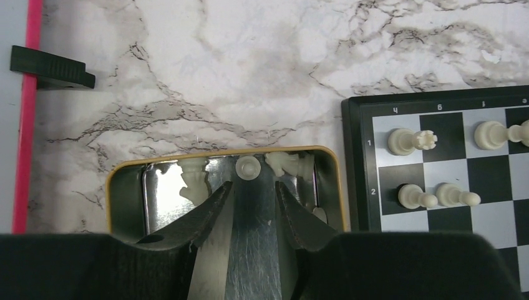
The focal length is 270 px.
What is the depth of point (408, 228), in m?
0.177
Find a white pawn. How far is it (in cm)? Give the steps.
Position in the image: (413, 198)
Edge pixels: (398, 196), (435, 196)
Size in the image = 435 - 398 = 37 px
Real size ≈ 2.3 cm
Depth = focal length * real size / size in the image = 270 * 2.3 / 37 = 16.8 cm
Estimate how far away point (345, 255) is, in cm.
3.3
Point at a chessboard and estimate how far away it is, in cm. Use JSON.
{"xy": [489, 172], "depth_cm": 18.3}
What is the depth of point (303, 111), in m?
0.188
